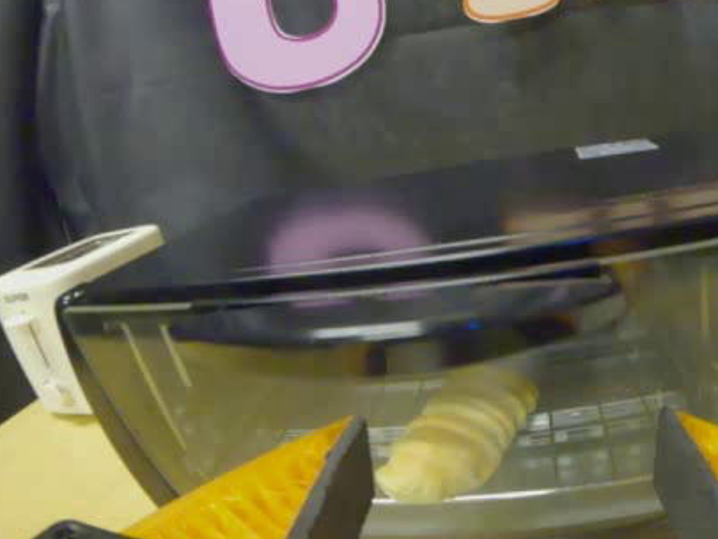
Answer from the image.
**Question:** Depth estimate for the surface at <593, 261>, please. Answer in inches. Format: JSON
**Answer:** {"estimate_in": 7}

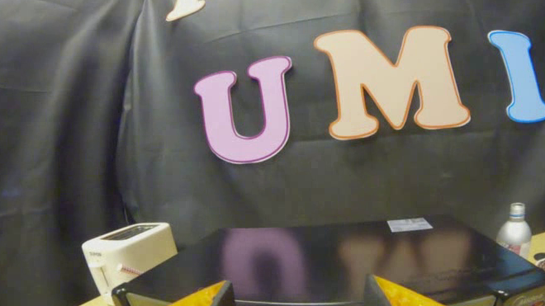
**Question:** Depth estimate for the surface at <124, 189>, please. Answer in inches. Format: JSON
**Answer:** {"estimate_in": 33}

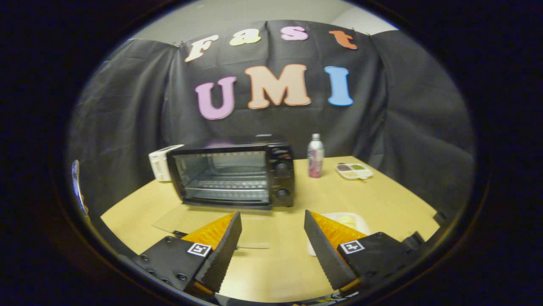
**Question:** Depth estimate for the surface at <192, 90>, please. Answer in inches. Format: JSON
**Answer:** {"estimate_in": 28}

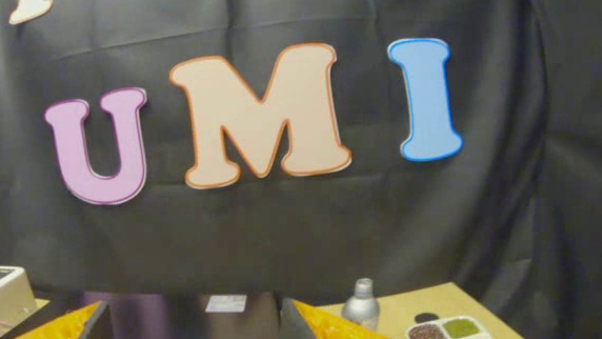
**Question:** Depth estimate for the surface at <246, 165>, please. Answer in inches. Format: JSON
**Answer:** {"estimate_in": 28}

